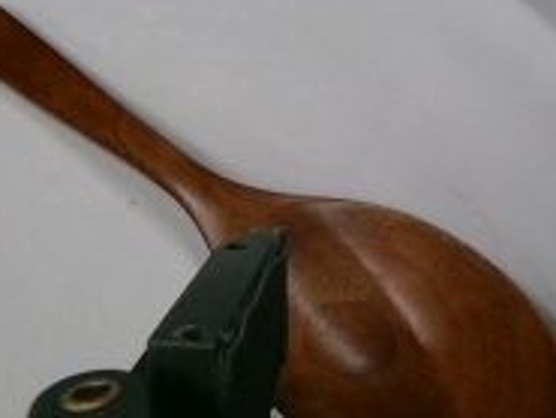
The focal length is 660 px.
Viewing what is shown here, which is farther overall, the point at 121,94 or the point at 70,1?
the point at 70,1

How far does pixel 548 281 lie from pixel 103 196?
95mm

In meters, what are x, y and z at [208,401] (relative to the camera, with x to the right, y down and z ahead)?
(-0.007, 0.019, 0.066)

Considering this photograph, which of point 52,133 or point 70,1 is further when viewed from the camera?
point 70,1

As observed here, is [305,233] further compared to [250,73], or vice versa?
[250,73]

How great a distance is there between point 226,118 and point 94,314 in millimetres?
50

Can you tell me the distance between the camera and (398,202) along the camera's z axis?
0.416 ft

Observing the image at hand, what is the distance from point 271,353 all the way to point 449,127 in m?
0.070

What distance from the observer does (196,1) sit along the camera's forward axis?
173 millimetres

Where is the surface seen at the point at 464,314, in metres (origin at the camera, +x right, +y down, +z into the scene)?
(0.025, 0.014, 0.085)

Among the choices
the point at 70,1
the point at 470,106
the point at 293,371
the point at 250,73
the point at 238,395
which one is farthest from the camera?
the point at 70,1

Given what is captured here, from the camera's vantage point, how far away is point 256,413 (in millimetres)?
77

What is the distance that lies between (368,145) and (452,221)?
0.083ft

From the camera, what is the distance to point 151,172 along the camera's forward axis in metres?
0.142

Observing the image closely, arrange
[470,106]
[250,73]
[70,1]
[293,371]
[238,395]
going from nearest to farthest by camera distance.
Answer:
[238,395] → [293,371] → [470,106] → [250,73] → [70,1]

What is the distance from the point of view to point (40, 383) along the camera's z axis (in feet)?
0.430

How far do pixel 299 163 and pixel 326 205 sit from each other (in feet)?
0.128

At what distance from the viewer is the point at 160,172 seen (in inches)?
5.54

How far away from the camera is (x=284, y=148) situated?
0.465 ft

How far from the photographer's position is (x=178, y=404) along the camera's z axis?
0.219 feet

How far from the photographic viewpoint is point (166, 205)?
0.143 metres

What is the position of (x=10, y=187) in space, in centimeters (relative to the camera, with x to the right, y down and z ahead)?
(-6.0, -0.5, 15.9)
